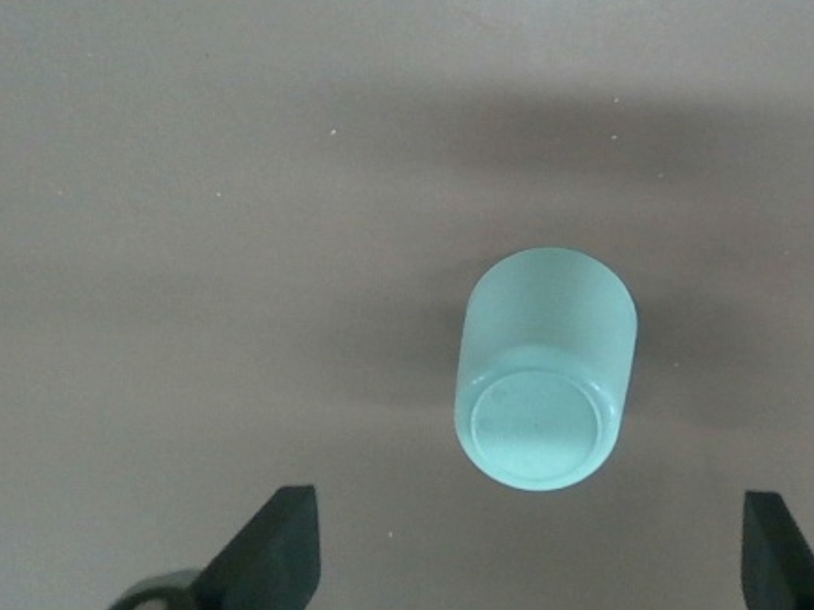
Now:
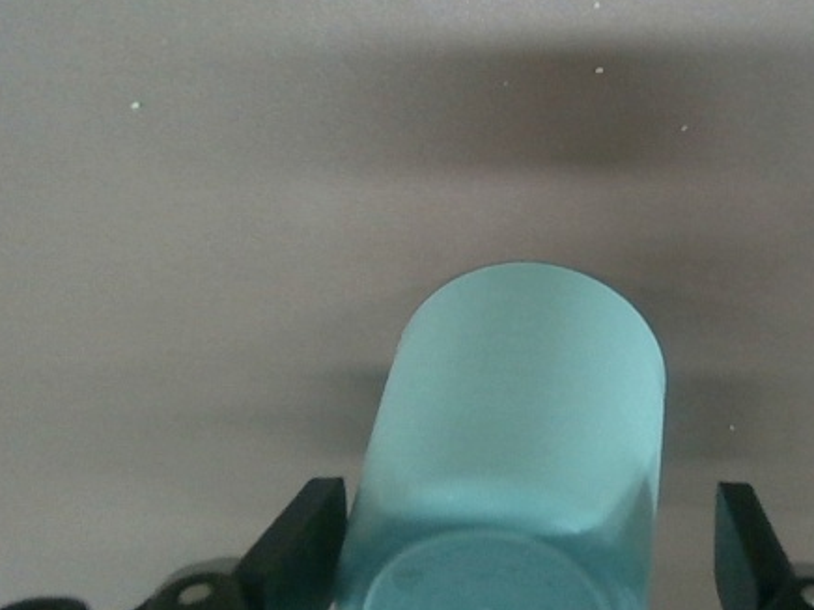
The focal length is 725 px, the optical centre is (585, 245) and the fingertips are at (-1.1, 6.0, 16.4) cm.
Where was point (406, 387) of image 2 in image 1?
[491, 308]
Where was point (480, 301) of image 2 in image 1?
[530, 265]
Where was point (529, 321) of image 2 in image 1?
[561, 280]
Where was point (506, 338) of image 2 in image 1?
[548, 287]
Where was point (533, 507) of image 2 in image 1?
[565, 361]
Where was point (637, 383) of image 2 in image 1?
[622, 320]
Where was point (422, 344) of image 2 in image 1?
[494, 285]
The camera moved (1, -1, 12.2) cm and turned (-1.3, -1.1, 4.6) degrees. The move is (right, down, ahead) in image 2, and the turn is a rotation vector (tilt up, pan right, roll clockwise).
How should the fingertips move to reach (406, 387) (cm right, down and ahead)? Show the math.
Match in image 1: (491, 308)
Lens distortion: small
Corrected for the turn = (491, 308) rotated by (1.3, 1.1, -4.6) degrees = (510, 298)
Shift in x = 510 − 406 = 104 px
Pixels from centre = 510 − 585 = -75 px
Depth = (focal length × move right − pixels from centre × move ahead) / shift = (725 × 1 − (-75) × 12.2) / 104 = (725 − (-915)) / 104 = 1640 / 104 = 15.8 cm
Right of the camera = (x − centre x) × depth / focal length = (406 − 585) × 15.8 / 725 = -3.9 cm
Down from the camera = (y − centre y) × depth / focal length = (387 − 245) × 15.8 / 725 = 3.1 cm
From the fingertips = (right, down, depth) − fingertips = (-3.9, 3.1, 15.8) − (-1.1, 6.0, 16.4) = (-2.8, -2.9, -0.6) cm
Between the fingers? no
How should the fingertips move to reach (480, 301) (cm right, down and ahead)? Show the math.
Match in image 1: (530, 265)
Lens distortion: small
Corrected for the turn = (530, 265) rotated by (1.3, 1.1, -4.6) degrees = (545, 252)
Shift in x = 545 − 480 = 65 px
Pixels from centre = 545 − 585 = -40 px
Depth = (focal length × move right − pixels from centre × move ahead) / shift = (725 × 1 − (-40) × 12.2) / 65 = (725 − (-488)) / 65 = 1213 / 65 = 18.7 cm
Right of the camera = (x − centre x) × depth / focal length = (480 − 585) × 18.7 / 725 = -2.7 cm
Down from the camera = (y − centre y) × depth / focal length = (301 − 245) × 18.7 / 725 = 1.4 cm
From the fingertips = (right, down, depth) − fingertips = (-2.7, 1.4, 18.7) − (-1.1, 6.0, 16.4) = (-1.6, -4.6, 2.3) cm
Between the fingers? no
